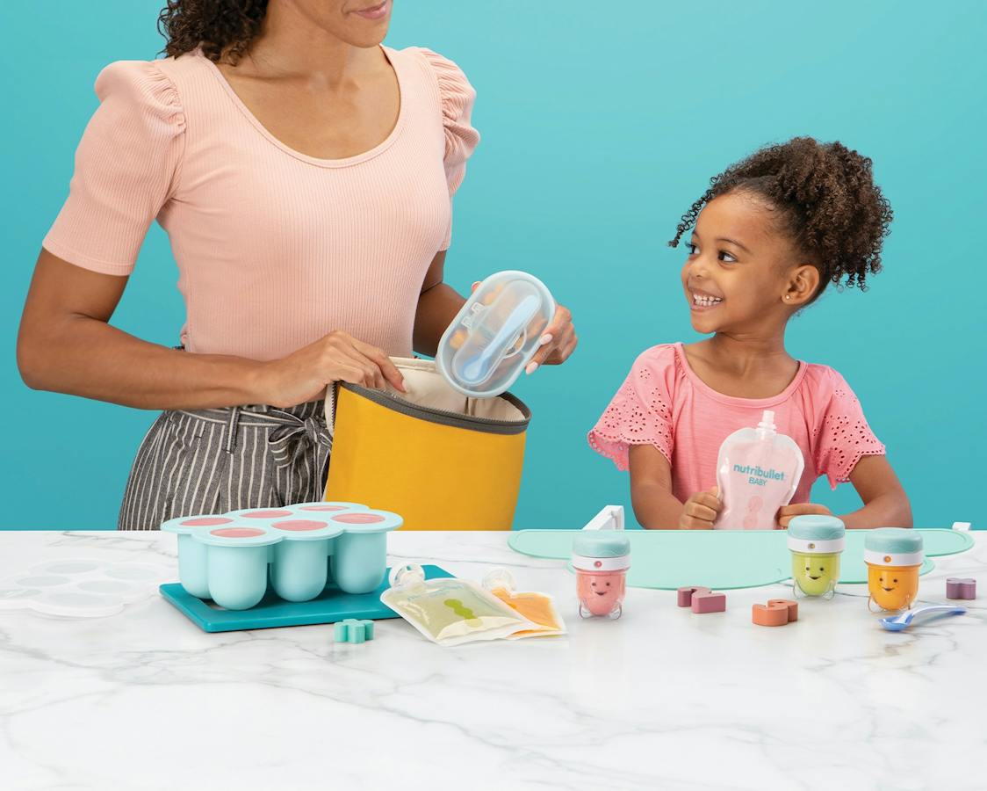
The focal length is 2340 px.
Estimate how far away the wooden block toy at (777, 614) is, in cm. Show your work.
Endpoints: (751, 613), (798, 613)
Actual size ≈ 4.5 cm
Apparent size = 798 - 751 = 47 px
Distance from the camera = focal length * actual size / apparent size = 2340 * 4.5 / 47 = 224.0 cm
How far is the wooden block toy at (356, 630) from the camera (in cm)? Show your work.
Endpoints: (333, 631), (374, 631)
Actual size ≈ 3.8 cm
Apparent size = 374 - 333 = 41 px
Distance from the camera = focal length * actual size / apparent size = 2340 * 3.8 / 41 = 216.9 cm
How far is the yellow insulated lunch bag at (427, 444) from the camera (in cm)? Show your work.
Endpoints: (324, 415), (530, 415)
Actual size ≈ 24.1 cm
Apparent size = 530 - 324 = 206 px
Distance from the camera = focal length * actual size / apparent size = 2340 * 24.1 / 206 = 273.8 cm
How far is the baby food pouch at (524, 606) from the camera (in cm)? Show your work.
Endpoints: (501, 568), (534, 637)
Actual size ≈ 7.6 cm
Apparent size = sqrt((534 - 501)^2 + (637 - 568)^2) = 76 px
Distance from the camera = focal length * actual size / apparent size = 2340 * 7.6 / 76 = 234.0 cm
